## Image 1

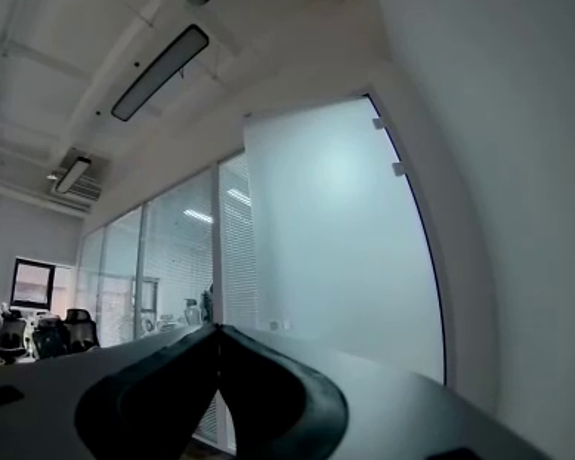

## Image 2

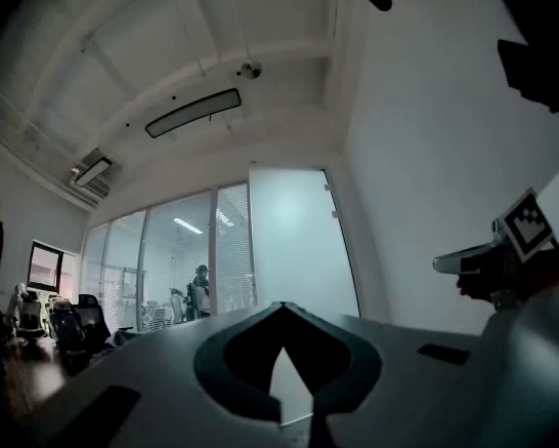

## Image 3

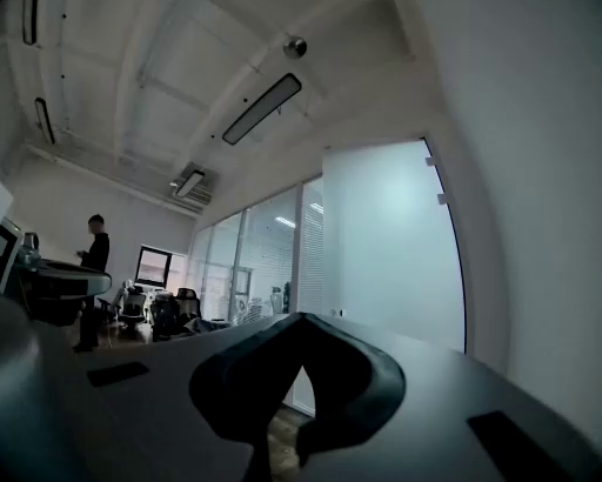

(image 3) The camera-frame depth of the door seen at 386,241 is 1.18 metres.
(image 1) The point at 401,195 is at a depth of 1.22 metres.
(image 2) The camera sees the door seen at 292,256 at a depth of 1.38 metres.
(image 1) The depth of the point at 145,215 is 2.23 metres.
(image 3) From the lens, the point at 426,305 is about 0.95 metres away.
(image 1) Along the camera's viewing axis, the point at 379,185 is 1.27 metres out.
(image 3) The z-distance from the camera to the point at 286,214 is 2.04 metres.
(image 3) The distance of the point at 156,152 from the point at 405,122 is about 4.44 metres.
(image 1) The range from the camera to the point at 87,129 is 2.31 metres.
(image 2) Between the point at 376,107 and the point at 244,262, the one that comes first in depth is the point at 376,107.
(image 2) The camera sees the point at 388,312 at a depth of 1.12 metres.
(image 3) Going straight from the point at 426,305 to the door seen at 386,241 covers 0.50 metres.
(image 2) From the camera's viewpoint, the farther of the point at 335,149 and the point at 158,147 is the point at 158,147.
